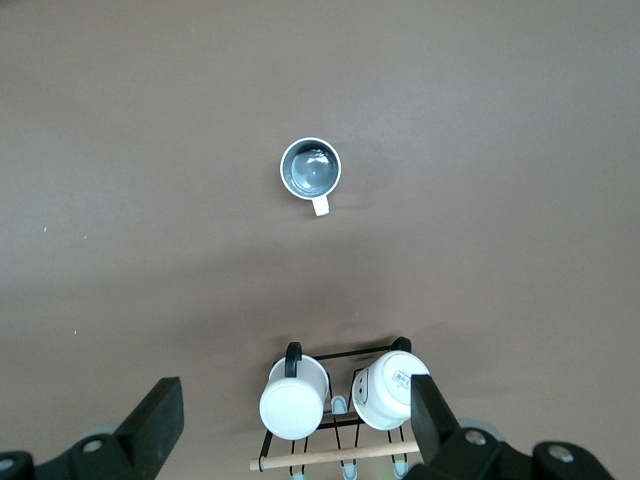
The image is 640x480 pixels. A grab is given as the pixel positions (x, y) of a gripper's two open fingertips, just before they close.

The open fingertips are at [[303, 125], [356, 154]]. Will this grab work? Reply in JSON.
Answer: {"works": false, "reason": "slips"}

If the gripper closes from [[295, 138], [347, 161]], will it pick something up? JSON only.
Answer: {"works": true}

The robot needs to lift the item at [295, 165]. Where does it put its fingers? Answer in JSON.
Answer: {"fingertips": [[295, 199], [304, 136]]}

